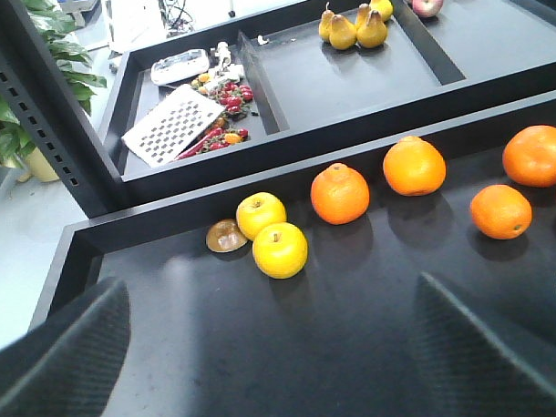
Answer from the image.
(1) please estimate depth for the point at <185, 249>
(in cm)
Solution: About 78.5cm.
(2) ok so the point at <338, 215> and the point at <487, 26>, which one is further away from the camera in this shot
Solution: The point at <487, 26>.
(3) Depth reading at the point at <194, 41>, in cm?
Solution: About 137.6cm.
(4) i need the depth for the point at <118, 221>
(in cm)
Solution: About 78.3cm.
